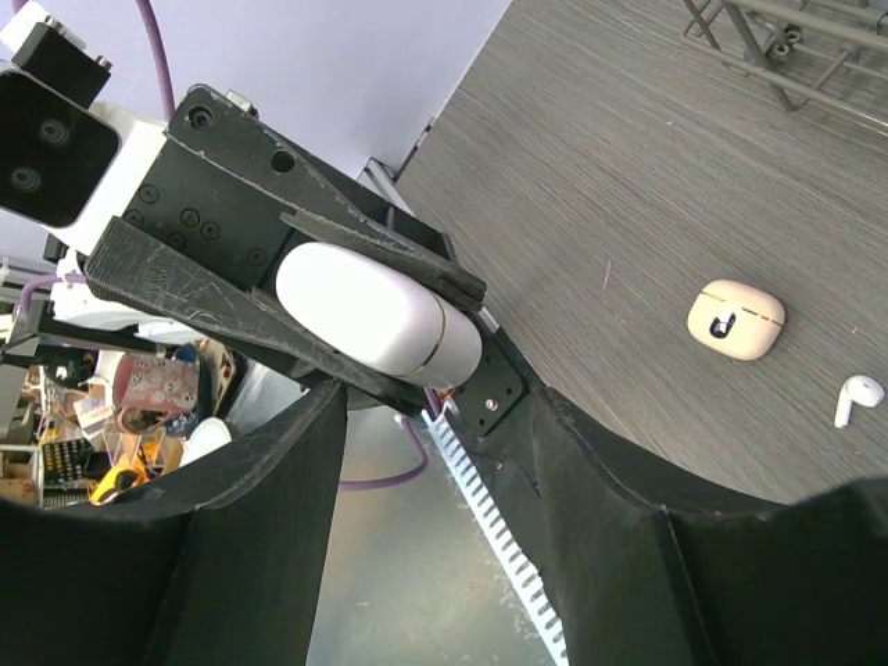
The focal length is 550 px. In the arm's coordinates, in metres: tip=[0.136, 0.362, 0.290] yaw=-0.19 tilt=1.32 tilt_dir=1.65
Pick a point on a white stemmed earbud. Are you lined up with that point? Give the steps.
White stemmed earbud: at (862, 389)
Going straight down, the gripper lands at: (756, 465)
Gap right in the image ≈ 0.062 m
Gap up in the image ≈ 0.035 m
Image right, in the arm's axes = (cos(yaw), sin(yaw)) = (cos(-0.19), sin(-0.19)) = (0.982, -0.189)
Image up, in the arm's axes = (-sin(yaw), cos(yaw)) = (0.189, 0.982)
Move = gap right × image right + gap up × image up = 0.062 × (0.982, -0.189) + 0.035 × (0.189, 0.982) = (0.067, 0.023) m
Goal = tip + move = (0.136, 0.362) + (0.067, 0.023) = (0.203, 0.385) m
Distance to move = √(0.067² + 0.023²) = 0.071 m
Lined up (within 0.02 m)? 0.071 ≥ 0.02, so no
